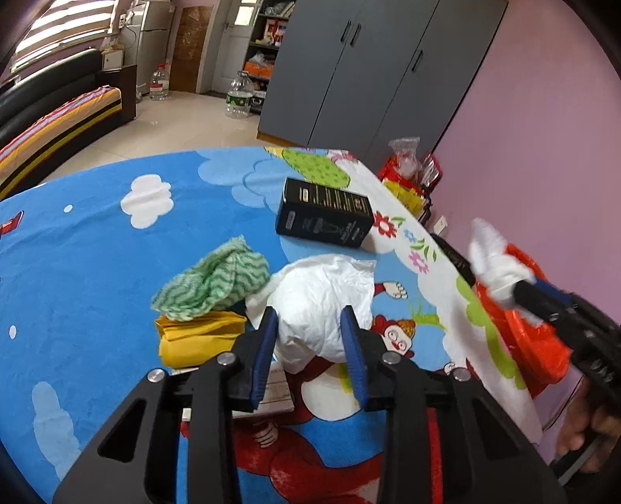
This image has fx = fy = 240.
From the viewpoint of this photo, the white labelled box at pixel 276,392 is 118 mm away.
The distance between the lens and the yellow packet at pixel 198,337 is 115 mm.
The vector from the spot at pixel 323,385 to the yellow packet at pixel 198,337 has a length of 86 mm.
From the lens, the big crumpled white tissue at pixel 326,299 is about 121 mm away.
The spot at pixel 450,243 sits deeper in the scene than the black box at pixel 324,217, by 695 mm.
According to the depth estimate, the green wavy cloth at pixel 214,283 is 133 mm from the camera.
